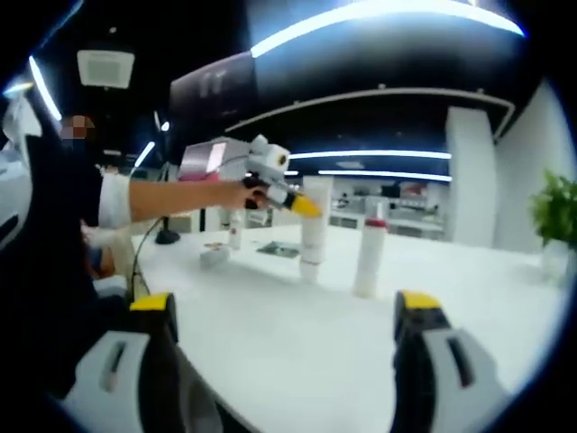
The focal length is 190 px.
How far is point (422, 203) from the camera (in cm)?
431.6
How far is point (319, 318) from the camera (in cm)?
21.8
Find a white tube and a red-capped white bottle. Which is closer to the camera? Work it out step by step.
White tube: pixel (317, 189), depth ≈ 32.1 cm
Red-capped white bottle: pixel (365, 288), depth ≈ 27.6 cm
Depths: 27.6 < 32.1
Answer: red-capped white bottle
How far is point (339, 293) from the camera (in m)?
0.294
